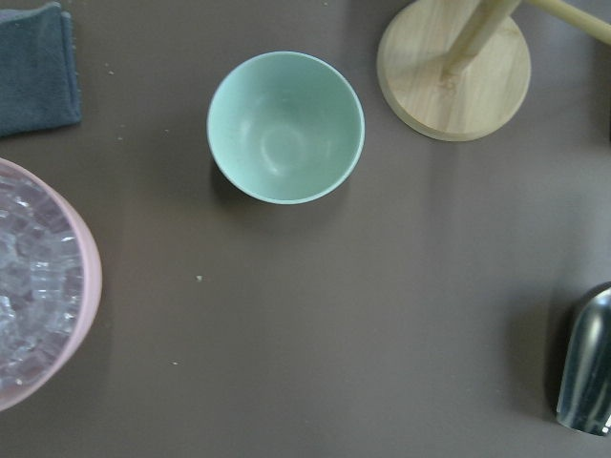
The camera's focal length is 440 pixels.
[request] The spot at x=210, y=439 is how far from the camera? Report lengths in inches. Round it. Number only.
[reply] 16
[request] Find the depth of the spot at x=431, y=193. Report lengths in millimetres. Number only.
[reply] 430
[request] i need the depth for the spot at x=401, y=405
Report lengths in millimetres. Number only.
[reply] 411
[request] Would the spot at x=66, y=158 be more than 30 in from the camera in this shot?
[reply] no
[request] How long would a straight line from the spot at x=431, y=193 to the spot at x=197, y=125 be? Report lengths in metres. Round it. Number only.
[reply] 0.24
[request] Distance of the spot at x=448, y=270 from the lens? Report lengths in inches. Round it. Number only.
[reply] 17
